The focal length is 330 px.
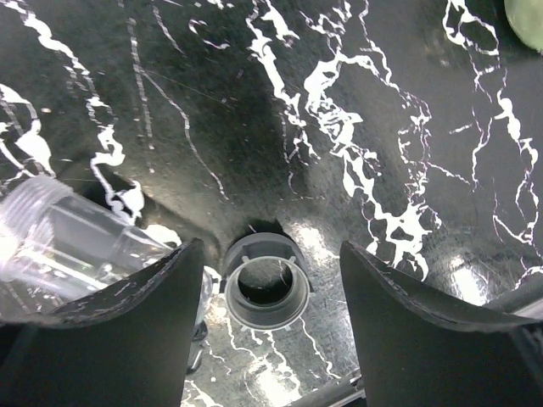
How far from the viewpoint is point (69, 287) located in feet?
0.550

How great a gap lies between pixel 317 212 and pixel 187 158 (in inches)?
3.55

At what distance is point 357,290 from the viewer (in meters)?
0.118

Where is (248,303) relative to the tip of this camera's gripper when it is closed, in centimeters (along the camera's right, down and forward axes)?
(-1.6, 4.3, 6.8)

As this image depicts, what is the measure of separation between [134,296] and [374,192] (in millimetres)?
172

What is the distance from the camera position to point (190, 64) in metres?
0.188

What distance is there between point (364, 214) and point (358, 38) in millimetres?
109

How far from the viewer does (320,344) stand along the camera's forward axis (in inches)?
9.86

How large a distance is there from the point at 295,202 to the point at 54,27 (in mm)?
167

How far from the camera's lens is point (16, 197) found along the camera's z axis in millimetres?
156

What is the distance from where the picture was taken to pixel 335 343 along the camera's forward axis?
252 millimetres

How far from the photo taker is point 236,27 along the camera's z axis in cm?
18.6

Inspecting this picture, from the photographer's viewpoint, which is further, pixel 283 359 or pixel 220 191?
pixel 283 359

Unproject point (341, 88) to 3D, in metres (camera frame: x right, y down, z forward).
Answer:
(0.040, -0.072, 0.200)

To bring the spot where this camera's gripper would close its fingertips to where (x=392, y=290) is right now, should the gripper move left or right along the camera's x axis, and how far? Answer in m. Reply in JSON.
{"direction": "right", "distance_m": 0.034}

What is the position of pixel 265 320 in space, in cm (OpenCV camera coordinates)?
(-0.6, 7.2, 21.1)

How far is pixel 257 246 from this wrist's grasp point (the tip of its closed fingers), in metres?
0.053

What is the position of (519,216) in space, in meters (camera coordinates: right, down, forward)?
(0.176, 0.007, 0.236)

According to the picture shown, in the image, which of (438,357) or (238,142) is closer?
(438,357)

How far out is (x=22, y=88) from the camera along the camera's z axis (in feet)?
0.602

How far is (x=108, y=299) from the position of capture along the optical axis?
3.31 inches

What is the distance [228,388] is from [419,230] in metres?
0.186

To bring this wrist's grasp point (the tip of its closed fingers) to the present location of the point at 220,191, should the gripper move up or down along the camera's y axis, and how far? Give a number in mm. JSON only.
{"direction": "up", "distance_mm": 29}

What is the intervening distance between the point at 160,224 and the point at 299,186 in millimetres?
92

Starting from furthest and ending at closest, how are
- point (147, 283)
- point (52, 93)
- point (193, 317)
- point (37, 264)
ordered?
1. point (52, 93)
2. point (37, 264)
3. point (193, 317)
4. point (147, 283)

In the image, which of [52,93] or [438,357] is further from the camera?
[52,93]

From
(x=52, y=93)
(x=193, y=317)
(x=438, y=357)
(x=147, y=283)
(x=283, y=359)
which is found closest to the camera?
(x=438, y=357)
